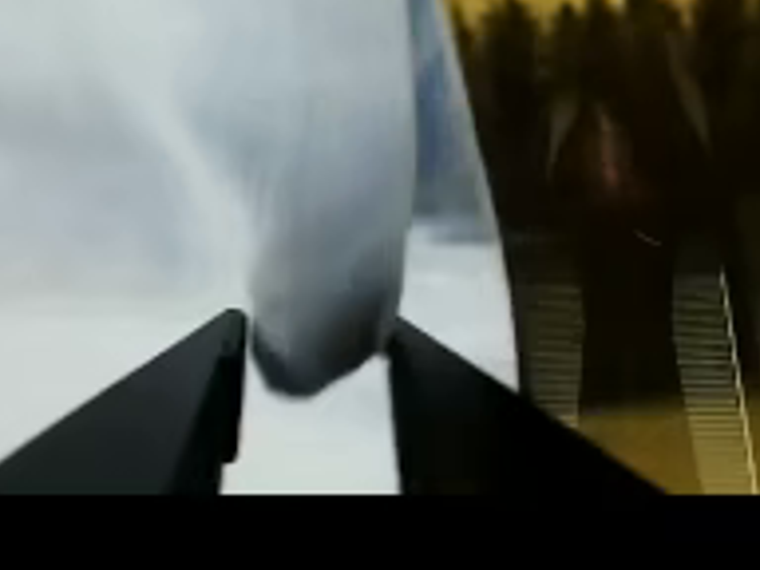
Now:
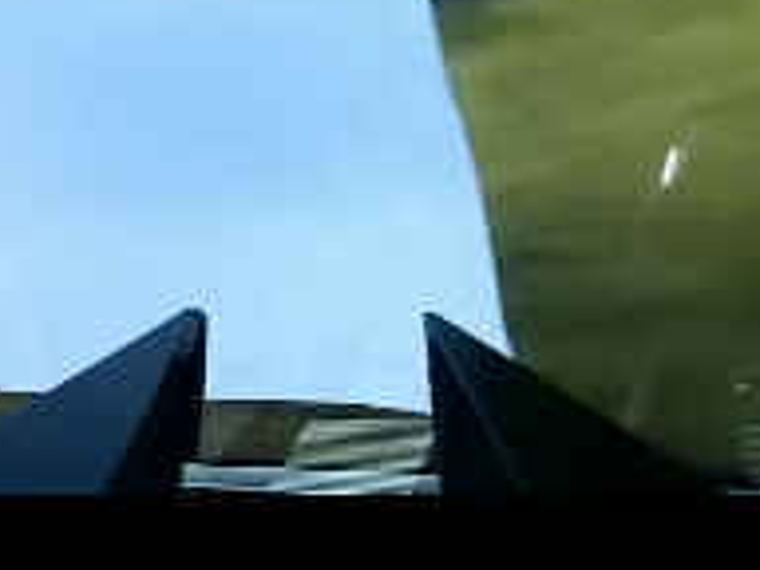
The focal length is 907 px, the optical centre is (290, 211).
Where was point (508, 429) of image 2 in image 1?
on the gripper
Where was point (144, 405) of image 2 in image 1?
on the gripper
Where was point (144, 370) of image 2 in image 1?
on the gripper
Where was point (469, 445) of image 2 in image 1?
on the gripper
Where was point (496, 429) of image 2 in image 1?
on the gripper
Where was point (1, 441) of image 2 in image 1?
on the gripper
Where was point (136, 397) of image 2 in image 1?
on the gripper
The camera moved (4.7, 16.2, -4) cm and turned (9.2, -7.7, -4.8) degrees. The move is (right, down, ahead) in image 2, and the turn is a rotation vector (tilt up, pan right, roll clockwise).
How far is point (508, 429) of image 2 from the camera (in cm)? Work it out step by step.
In image 1: it moves with the camera, so can't triangulate
Depth ~ 11.6 cm
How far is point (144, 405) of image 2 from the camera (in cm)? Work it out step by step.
In image 1: it moves with the camera, so can't triangulate
Depth ~ 12.6 cm
